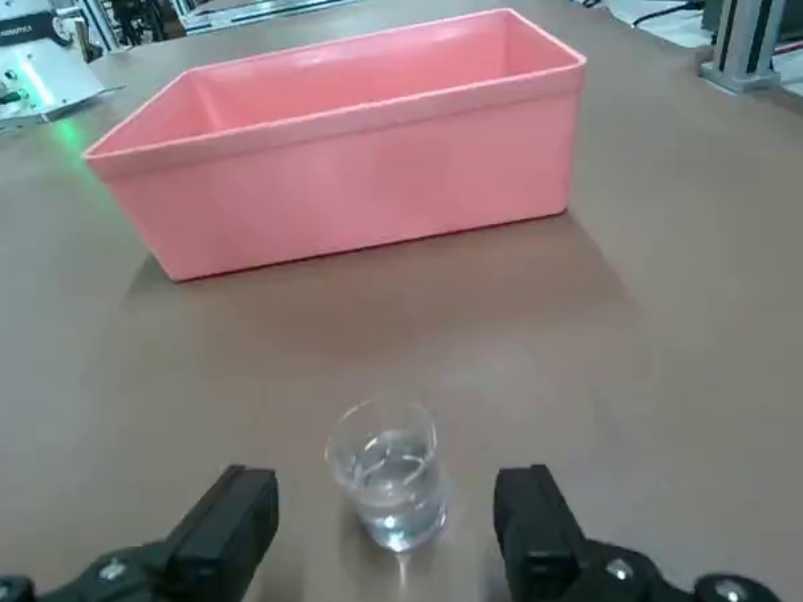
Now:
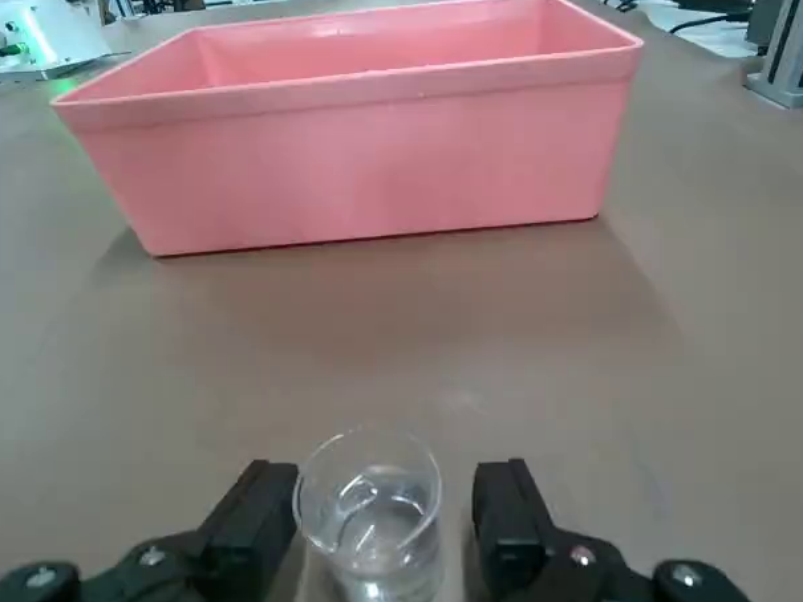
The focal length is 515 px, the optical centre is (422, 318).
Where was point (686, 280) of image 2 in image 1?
[643, 261]
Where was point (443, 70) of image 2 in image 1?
[417, 100]
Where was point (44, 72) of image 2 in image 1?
[44, 115]
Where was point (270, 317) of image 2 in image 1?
[286, 325]
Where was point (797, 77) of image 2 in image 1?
[744, 64]
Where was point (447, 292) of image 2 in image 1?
[437, 289]
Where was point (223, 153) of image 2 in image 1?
[232, 186]
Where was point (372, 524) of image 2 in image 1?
[388, 480]
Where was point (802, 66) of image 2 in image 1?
[748, 53]
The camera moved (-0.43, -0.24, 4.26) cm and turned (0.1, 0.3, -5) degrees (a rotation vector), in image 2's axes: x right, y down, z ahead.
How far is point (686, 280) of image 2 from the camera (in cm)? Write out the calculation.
In image 1: (643, 261)
Lens distortion: small
Without the rotation = (643, 261) rotated by (-0.1, -0.3, 5) degrees = (644, 281)
Disparity in x = 644 - 686 = -42 px
Pixels from centre = 644 - 422 = 222 px
Depth = (focal length · move right - pixels from centre · move ahead) / disparity = (515 · (-0.43) - 222 · 4.26) / (-42) = (-221.45 - 945.72) / (-42) = -1167.17 / (-42) = 27.8 cm
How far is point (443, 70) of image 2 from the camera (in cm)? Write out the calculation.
In image 1: (417, 100)
Lens distortion: small
Without the rotation = (417, 100) rotated by (-0.1, -0.3, 5) degrees = (433, 101)
Disparity in y = 101 - 70 = 31 px
Pixels from centre = 101 - 318 = -217 px
Depth = (focal length · move down - pixels from centre · move ahead) / disparity = (515 · (-0.24) - (-217) · 4.26) / 31 = (-123.6 - (-924.42)) / 31 = 800.82 / 31 = 25.8 cm
